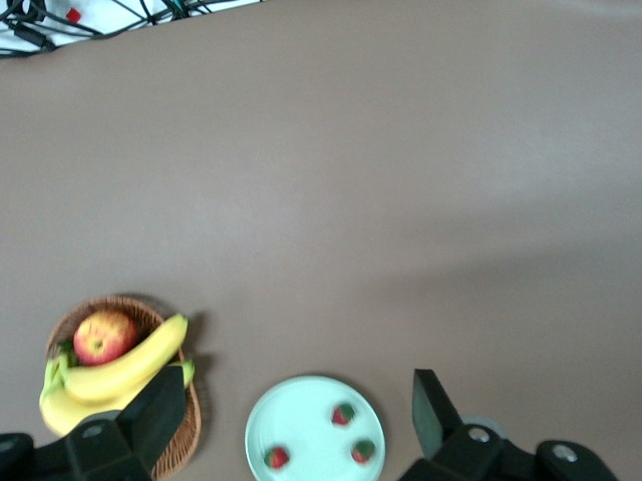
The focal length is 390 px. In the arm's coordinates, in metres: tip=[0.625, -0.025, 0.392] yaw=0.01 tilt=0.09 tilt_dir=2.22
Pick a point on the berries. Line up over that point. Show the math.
Berries: at (343, 413)
Spot straight below the gripper: (332, 283)
Offset right in the picture ≈ 0.011 m
Offset up in the picture ≈ -0.183 m
Picture right, in the arm's axes = (cos(yaw), sin(yaw)) = (cos(0.01), sin(0.01)) = (1.000, 0.010)
Picture up, in the arm's axes = (-sin(yaw), cos(yaw)) = (-0.010, 1.000)
Move = offset right × picture right + offset up × picture up = 0.011 × (1.000, 0.010) + (-0.183) × (-0.010, 1.000) = (0.013, -0.183) m
Target = tip + move = (0.625, -0.025) + (0.013, -0.183) = (0.638, -0.208) m
Distance to move = √(0.013² + (-0.183)²) = 0.183 m
Already lined up (within 0.02 m)? 0.183 ≥ 0.02, so no
